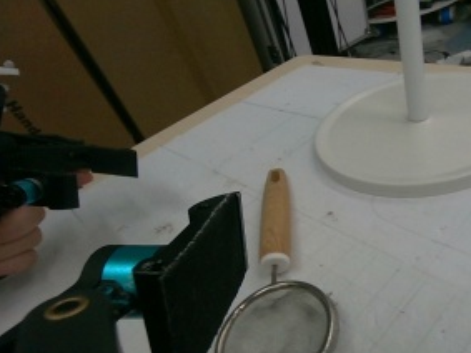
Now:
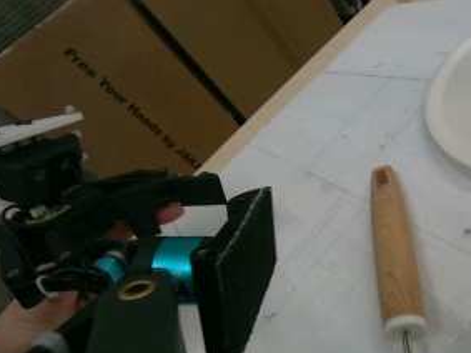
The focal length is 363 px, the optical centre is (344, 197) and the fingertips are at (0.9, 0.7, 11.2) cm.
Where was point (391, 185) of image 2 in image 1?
[282, 181]
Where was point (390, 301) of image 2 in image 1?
[267, 245]
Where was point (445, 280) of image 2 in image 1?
[308, 241]
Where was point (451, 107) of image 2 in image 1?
[334, 137]
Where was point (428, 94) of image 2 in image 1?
[319, 128]
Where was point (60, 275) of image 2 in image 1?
out of view
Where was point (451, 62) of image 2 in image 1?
[340, 110]
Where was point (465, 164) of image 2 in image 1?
[338, 172]
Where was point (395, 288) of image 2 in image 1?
[272, 238]
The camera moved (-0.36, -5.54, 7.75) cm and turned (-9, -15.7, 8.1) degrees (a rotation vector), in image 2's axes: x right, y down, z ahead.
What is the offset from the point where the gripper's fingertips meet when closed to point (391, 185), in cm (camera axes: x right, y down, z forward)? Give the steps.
Same point in image 1: (282, 181)
Lens distortion: small
Without the rotation = (282, 181) rotated by (9, 15.7, -8.1) degrees = (376, 125)
Shift in y = 125 - 185 = -60 px
Pixels from centre = 125 - 197 = -72 px
Depth = (focal length * move down - pixels from centre * move ahead) / shift = (363 * (-5.54) - (-72) * 7.75) / (-60) = (-2011.02 - (-558)) / (-60) = -1453.02 / (-60) = 24.2 cm
Right of the camera = (x - centre x) * depth / focal length = (391 - 344) * 24.2 / 363 = 3.1 cm
Down from the camera = (y - centre y) * depth / focal length = (185 - 197) * 24.2 / 363 = -0.8 cm
Offset = (right, down, depth) - fingertips = (3.1, -0.8, 24.2) - (0.9, 0.7, 11.2) = (2.2, -1.5, 13.0) cm
Between the fingers? no
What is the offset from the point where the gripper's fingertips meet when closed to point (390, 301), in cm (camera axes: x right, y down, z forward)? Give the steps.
Same point in image 1: (267, 245)
Lens distortion: small
Without the rotation = (267, 245) rotated by (9, 15.7, -8.1) degrees = (371, 190)
Shift in y = 190 - 301 = -111 px
Pixels from centre = 190 - 197 = -7 px
Depth = (focal length * move down - pixels from centre * move ahead) / shift = (363 * (-5.54) - (-7) * 7.75) / (-111) = (-2011.02 - (-54.25)) / (-111) = -1956.77 / (-111) = 17.6 cm
Right of the camera = (x - centre x) * depth / focal length = (390 - 344) * 17.6 / 363 = 2.2 cm
Down from the camera = (y - centre y) * depth / focal length = (301 - 197) * 17.6 / 363 = 5.0 cm
Offset = (right, down, depth) - fingertips = (2.2, 5.0, 17.6) - (0.9, 0.7, 11.2) = (1.3, 4.3, 6.4) cm
Between the fingers? no
